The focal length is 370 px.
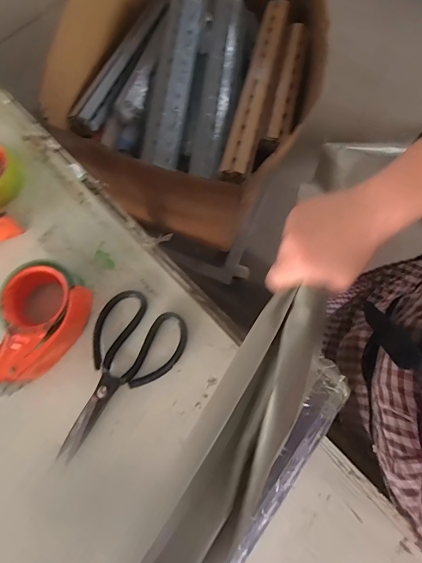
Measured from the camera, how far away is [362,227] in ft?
1.02

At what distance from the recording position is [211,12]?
1.04 metres

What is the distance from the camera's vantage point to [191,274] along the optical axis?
4.081 feet

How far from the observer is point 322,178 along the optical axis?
47.91 inches

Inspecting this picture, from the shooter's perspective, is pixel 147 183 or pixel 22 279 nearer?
pixel 22 279

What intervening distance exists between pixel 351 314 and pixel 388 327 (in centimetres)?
28.2

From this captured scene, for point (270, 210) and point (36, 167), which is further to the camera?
point (270, 210)

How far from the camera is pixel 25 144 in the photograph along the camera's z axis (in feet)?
1.85

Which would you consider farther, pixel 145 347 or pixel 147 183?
pixel 147 183

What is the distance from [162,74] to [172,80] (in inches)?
1.97

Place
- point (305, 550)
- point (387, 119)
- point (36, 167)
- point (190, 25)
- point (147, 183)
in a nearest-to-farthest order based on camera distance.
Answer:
point (305, 550), point (36, 167), point (147, 183), point (190, 25), point (387, 119)

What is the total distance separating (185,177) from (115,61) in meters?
0.51

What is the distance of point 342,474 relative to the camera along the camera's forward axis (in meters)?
0.47

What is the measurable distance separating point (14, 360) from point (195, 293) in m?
0.23

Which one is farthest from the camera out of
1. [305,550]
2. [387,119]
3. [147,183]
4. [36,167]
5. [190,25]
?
[387,119]

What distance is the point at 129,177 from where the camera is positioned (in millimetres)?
902

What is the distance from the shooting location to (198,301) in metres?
0.52

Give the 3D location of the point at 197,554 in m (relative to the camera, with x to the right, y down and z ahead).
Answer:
(-0.010, 0.200, 0.298)

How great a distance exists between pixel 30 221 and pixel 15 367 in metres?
0.21

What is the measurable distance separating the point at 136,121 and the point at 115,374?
0.77 m

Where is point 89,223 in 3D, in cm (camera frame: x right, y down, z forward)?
(-17.5, -8.6, 54.3)

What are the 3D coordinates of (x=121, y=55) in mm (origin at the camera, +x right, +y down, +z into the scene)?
(-260, -652, 1031)

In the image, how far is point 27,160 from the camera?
1.815ft
